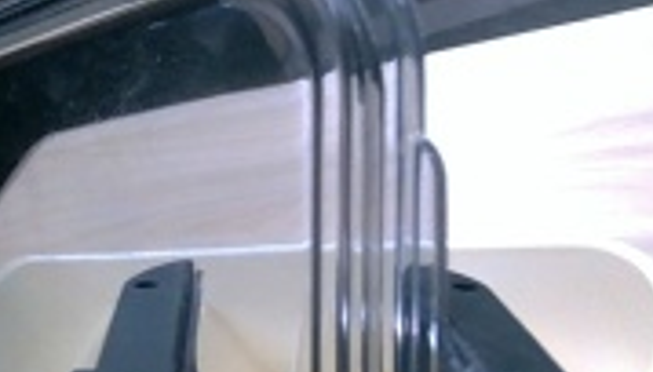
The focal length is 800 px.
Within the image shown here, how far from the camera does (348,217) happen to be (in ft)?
0.317

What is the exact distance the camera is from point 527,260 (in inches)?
8.10

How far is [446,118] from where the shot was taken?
1.258 ft

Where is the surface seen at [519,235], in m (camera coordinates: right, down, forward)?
(0.072, 0.019, 0.311)

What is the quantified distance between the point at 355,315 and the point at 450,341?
0.012 meters

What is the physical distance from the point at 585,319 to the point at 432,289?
0.132m

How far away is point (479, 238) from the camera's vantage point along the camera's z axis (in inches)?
12.60

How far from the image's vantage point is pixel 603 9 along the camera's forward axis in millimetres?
1436

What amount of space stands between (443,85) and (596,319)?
0.210 metres

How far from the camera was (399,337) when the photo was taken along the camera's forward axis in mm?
93

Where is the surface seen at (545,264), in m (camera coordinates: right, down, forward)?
(0.053, 0.020, 0.203)

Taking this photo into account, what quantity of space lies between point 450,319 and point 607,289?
120 millimetres

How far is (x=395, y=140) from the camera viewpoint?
99 millimetres

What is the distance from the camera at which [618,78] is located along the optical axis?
341 millimetres

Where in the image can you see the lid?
[60, 155]
